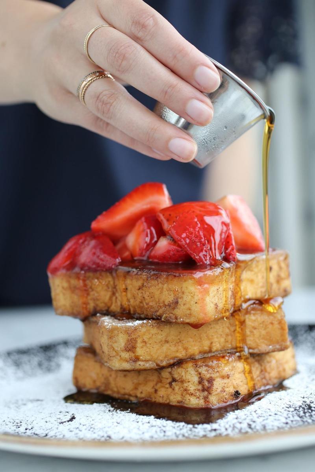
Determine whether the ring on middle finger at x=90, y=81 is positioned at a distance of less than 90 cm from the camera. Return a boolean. true
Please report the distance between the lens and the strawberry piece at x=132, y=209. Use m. 0.382 m
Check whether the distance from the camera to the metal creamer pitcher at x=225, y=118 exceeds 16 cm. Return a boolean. true
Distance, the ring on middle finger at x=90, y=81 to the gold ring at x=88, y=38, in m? 0.020 m
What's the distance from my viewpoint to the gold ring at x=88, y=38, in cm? 35.3 cm
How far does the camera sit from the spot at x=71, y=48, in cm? 36.5 cm
